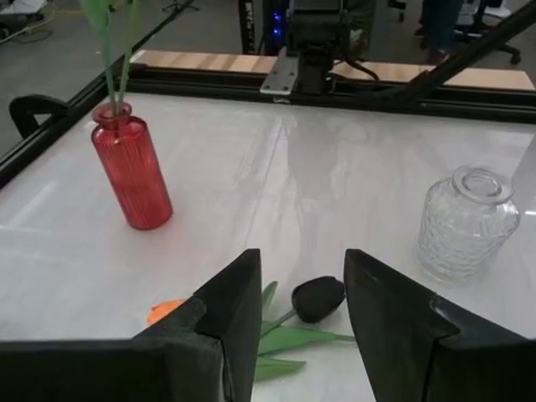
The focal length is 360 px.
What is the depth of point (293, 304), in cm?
30.3
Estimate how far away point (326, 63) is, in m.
0.537
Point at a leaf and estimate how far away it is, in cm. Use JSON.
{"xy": [271, 367], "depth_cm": 27.4}
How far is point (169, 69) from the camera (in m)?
0.672
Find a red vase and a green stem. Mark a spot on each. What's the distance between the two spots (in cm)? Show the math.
Red vase: at (121, 134), depth ≈ 32.8 cm
Green stem: at (125, 74), depth ≈ 32.1 cm
Difference in the image plane ≈ 5.3 cm
Depth difference = 32.8 - 32.1 = 0.7 cm
Distance = √(difference in the image plane² + depth difference²) = √(5.3² + 0.7²) = 5.3 cm
